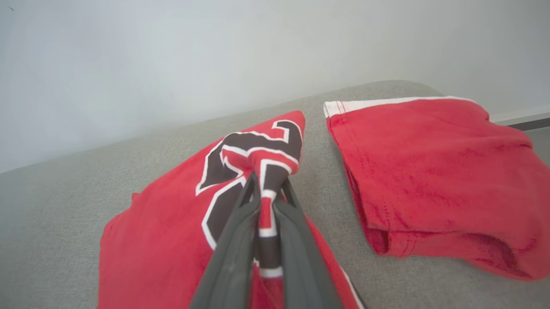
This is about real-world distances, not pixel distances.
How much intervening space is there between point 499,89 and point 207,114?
669mm

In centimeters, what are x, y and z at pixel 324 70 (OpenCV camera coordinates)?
(10.2, -20.6, 43.3)

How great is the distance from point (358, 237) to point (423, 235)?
0.159 ft

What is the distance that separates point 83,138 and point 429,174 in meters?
0.76

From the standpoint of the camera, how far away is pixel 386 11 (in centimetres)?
35.8

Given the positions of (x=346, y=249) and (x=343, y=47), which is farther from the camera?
(x=343, y=47)

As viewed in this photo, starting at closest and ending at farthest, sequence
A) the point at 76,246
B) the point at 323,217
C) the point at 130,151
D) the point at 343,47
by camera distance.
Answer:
the point at 323,217, the point at 76,246, the point at 130,151, the point at 343,47

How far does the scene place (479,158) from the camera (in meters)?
0.15

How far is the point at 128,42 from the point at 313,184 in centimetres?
45.1

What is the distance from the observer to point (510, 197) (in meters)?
0.12

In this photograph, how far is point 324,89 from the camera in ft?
1.51

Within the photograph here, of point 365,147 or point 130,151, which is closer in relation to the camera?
point 365,147

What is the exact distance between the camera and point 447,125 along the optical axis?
177 mm

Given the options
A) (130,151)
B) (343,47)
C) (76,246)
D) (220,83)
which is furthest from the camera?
(220,83)

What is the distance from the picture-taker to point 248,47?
1.323 ft

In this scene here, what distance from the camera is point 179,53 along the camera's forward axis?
1.348 ft

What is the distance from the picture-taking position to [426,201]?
13.6 centimetres

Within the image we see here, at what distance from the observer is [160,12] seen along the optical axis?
362mm

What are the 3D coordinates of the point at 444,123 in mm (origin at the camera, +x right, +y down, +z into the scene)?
(147, -40, 179)

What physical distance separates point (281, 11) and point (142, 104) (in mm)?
365

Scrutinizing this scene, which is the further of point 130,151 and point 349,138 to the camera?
point 130,151

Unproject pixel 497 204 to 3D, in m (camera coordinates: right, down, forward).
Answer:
(0.138, 0.021, 0.124)

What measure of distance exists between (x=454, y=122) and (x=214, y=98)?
17.13 inches
